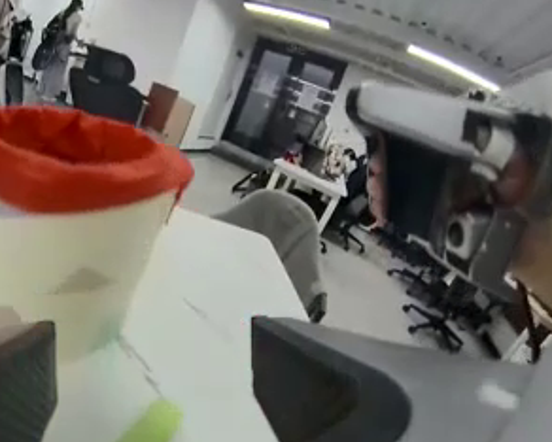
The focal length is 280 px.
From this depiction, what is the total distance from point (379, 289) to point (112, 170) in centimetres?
331.1

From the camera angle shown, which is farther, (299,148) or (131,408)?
(299,148)

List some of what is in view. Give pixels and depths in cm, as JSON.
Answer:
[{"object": "container", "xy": [67, 242], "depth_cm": 14.5}, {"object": "green block", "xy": [146, 437], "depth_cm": 18.3}]

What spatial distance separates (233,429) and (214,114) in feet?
17.736

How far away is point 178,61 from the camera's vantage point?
10.372ft

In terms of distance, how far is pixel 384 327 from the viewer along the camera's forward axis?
2461 millimetres

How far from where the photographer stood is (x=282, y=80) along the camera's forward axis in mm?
5340

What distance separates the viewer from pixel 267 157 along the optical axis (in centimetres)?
574.0

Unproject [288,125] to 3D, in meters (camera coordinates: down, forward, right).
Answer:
(-1.825, 5.527, 0.300)

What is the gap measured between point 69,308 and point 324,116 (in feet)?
18.607

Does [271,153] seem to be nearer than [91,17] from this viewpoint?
No

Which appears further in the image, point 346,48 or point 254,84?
point 254,84

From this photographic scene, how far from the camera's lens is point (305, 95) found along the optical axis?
5341 mm

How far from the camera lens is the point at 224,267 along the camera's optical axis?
0.510m

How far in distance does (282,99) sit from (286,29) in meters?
1.350

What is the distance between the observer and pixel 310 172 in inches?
99.23

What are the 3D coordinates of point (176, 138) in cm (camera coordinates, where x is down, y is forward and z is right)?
(-121.9, 389.2, -140.5)

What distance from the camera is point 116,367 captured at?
233mm
